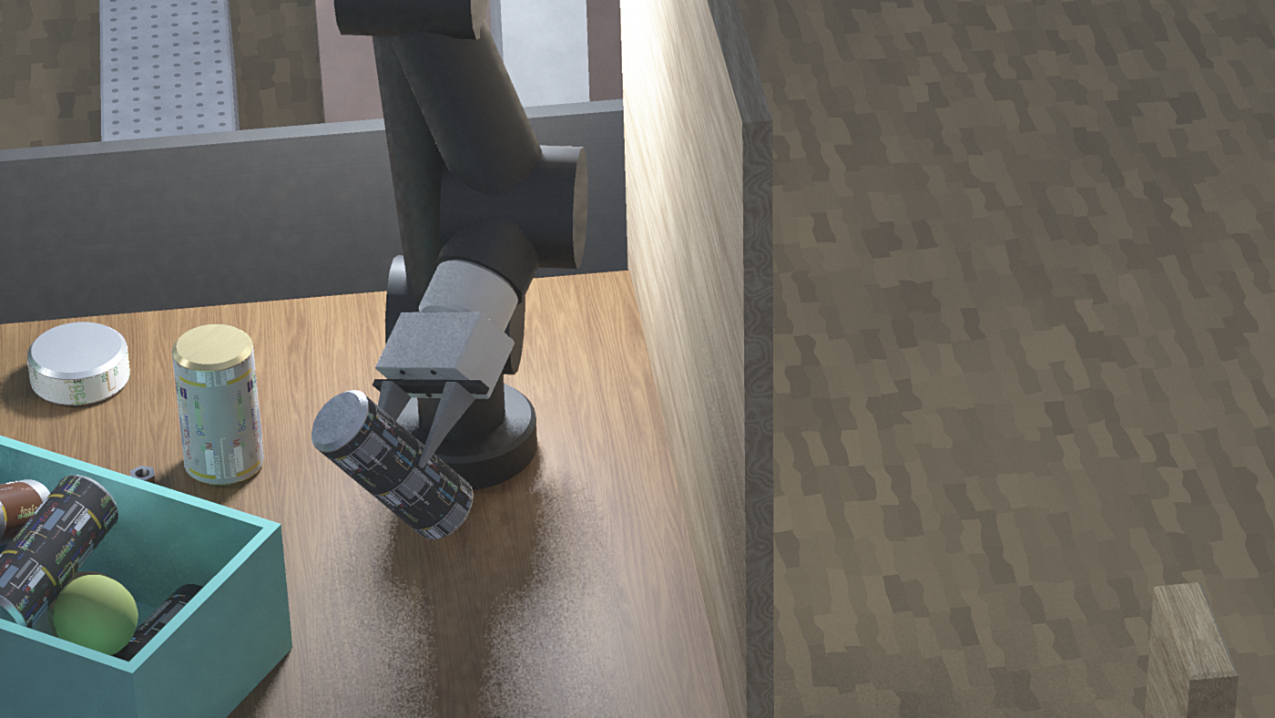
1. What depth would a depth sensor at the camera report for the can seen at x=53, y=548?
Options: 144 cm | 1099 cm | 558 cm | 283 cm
283 cm
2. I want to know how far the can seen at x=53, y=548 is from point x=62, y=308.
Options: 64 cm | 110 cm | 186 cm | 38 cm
64 cm
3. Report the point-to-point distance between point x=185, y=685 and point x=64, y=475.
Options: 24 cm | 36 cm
24 cm
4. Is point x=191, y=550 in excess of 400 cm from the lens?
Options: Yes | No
No
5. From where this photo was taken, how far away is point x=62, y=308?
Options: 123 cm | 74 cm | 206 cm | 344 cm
344 cm
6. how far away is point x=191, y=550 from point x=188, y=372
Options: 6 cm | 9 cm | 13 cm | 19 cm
19 cm
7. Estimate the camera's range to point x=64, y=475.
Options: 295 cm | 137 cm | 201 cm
295 cm
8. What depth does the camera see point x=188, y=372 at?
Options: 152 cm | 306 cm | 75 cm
306 cm
